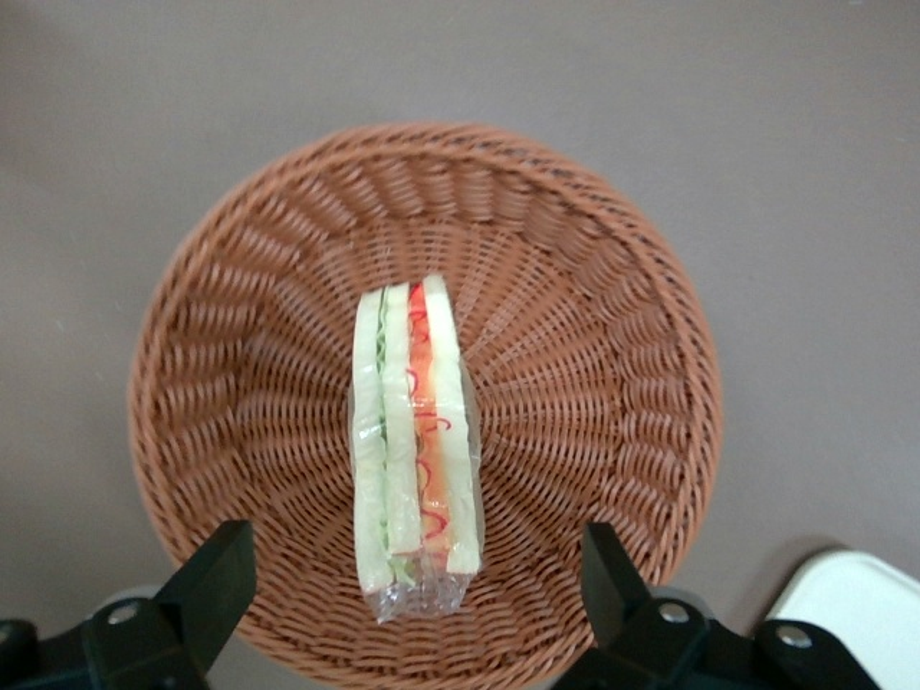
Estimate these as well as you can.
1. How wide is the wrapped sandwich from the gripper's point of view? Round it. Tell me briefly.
It measures about 2 inches.
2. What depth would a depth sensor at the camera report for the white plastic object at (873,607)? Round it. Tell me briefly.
Around 13 inches.
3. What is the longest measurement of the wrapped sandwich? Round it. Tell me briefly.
Approximately 5 inches.
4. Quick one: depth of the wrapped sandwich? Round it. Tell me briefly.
I'd say 8 inches.
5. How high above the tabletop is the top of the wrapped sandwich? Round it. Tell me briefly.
Its top is 5 inches up.
